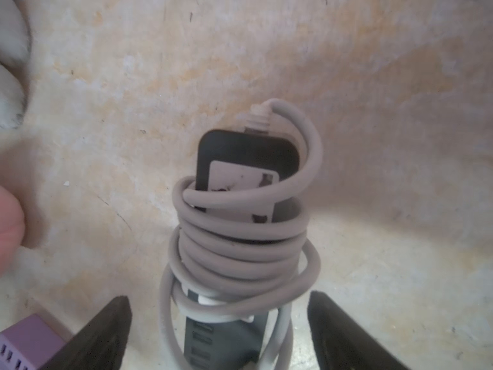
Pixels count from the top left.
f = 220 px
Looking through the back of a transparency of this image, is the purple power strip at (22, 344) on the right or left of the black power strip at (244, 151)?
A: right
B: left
A: right

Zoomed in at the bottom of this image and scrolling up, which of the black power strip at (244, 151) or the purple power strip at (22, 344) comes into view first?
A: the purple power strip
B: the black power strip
A: the purple power strip

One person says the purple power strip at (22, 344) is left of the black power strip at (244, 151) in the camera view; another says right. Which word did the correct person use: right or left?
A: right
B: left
B: left

